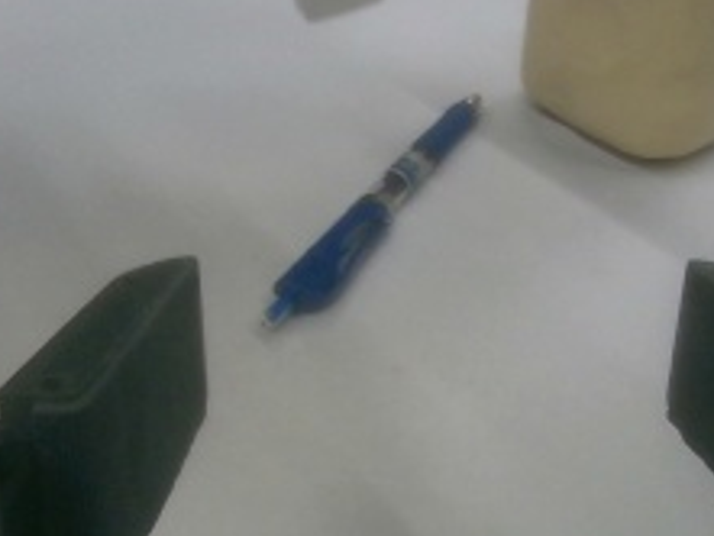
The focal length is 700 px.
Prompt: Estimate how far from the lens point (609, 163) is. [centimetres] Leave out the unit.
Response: 26.9

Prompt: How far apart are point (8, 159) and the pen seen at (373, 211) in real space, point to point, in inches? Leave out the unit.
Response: 5.7

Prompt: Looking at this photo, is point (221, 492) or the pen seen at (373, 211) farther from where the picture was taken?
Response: pen seen at (373, 211)

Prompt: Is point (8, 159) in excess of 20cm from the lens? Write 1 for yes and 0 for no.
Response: 1

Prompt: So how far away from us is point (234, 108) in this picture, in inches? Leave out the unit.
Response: 11.7

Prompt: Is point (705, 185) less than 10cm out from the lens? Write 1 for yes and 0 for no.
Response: 0

